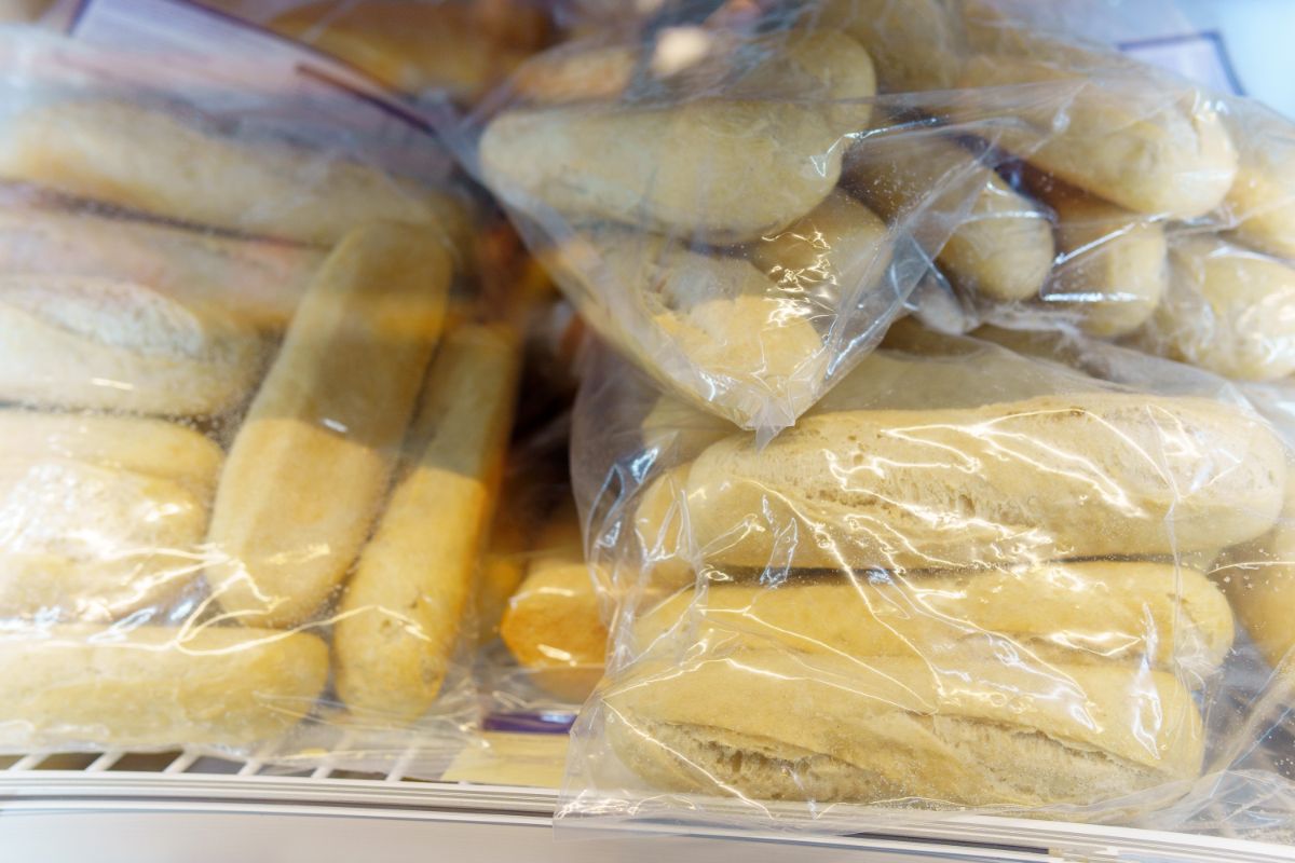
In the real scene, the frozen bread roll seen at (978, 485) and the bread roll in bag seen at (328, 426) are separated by 26.8 centimetres, point to point.
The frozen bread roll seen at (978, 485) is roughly 5.3 centimetres across.
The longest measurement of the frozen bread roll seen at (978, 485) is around 22.0 centimetres.
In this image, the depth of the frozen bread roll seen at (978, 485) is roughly 34.1 centimetres.
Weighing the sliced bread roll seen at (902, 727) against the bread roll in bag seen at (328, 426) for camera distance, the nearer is the sliced bread roll.
